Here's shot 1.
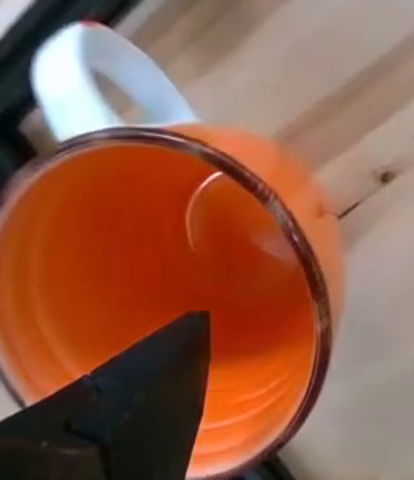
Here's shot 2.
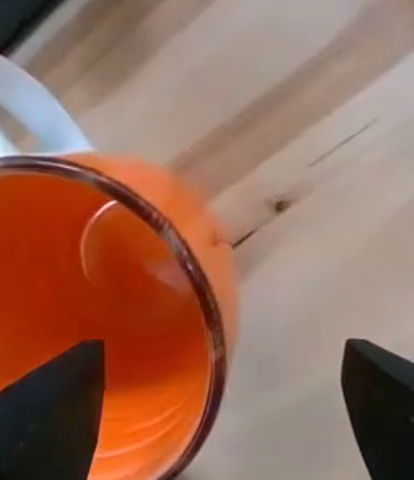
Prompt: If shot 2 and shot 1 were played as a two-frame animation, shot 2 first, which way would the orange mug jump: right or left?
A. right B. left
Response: A

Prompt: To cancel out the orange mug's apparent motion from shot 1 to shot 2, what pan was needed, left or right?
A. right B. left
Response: B

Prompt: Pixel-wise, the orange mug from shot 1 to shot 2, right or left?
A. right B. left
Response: B

